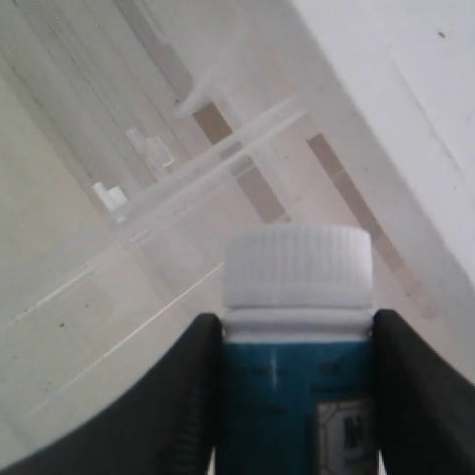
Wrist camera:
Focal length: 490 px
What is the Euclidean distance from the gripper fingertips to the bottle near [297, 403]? 26 mm
